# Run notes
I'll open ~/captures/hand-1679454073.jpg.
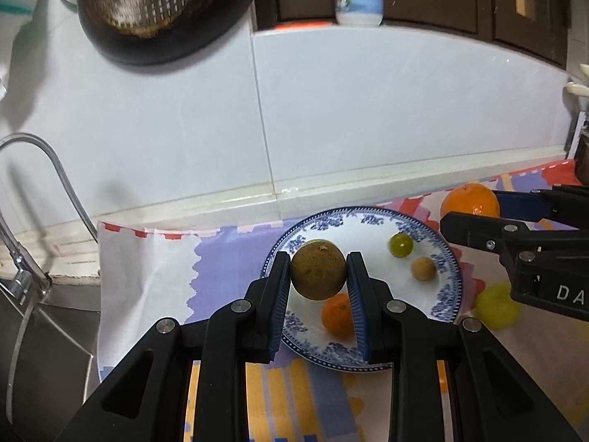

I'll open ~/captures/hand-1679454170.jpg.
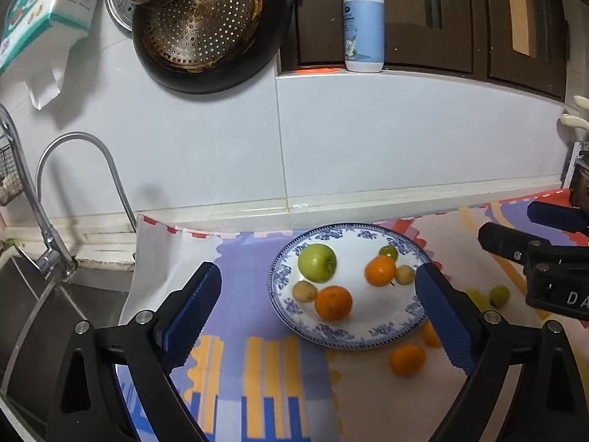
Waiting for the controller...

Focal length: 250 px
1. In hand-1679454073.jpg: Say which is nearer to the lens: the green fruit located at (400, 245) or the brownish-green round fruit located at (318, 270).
the brownish-green round fruit
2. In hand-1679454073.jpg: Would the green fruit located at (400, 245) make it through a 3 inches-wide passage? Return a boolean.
true
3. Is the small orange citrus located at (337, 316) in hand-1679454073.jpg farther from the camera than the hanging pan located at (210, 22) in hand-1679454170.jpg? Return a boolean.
false
